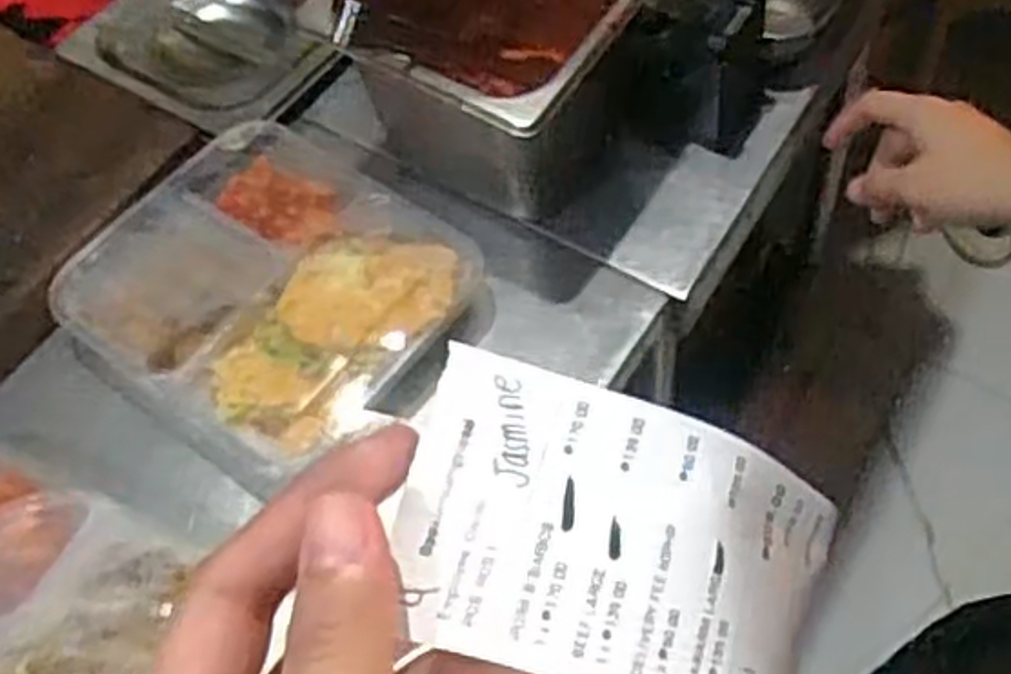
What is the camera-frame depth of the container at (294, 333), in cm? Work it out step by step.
Edge pixels: (144, 195), (410, 407)
Physical size across the view: about 21.0 cm
Apparent size = sqrt((410 - 144)^2 + (407 - 195)^2) = 340 px
Focal length: about 1130 px
Depth = focal length * physical size / apparent size = 1130 * 21.0 / 340 = 69.8 cm
